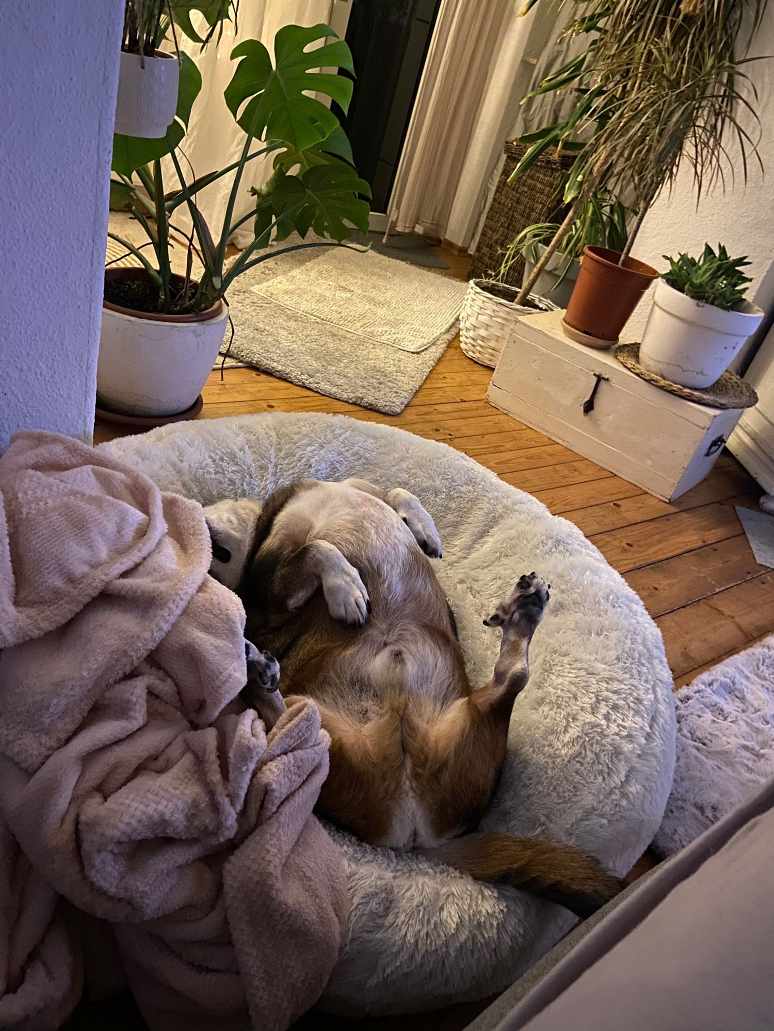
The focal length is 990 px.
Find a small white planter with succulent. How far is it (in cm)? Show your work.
Pixel: (698, 318)
Edge pixels: (673, 381), (724, 247)
Span in pixels = sqrt((724 - 673)^2 + (381 - 247)^2) = 143 px
Real span: about 28.4 cm
Depth = focal length * real span / span in pixels = 990 * 28.4 / 143 = 196.6 cm
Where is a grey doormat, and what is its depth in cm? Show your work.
Pixel: (333, 343)
Edge pixels: (232, 314), (434, 364)
Span in pixels = sqrt((434 - 232)^2 + (364 - 314)^2) = 208 px
Real span: about 47.3 cm
Depth = focal length * real span / span in pixels = 990 * 47.3 / 208 = 225.1 cm
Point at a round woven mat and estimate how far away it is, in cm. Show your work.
Pixel: (708, 396)
Edge pixels: (615, 355), (756, 403)
Span in pixels = sqrt((756 - 615)^2 + (403 - 355)^2) = 149 px
Real span: about 31.0 cm
Depth = focal length * real span / span in pixels = 990 * 31.0 / 149 = 206.0 cm
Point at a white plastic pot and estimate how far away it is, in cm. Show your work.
Pixel: (156, 360)
Edge pixels: (97, 383), (225, 331)
Span in pixels = sqrt((225 - 97)^2 + (383 - 331)^2) = 138 px
Real span: about 23.8 cm
Depth = focal length * real span / span in pixels = 990 * 23.8 / 138 = 170.7 cm
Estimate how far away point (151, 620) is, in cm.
106.9
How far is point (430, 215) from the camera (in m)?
3.32
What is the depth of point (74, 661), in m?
1.04
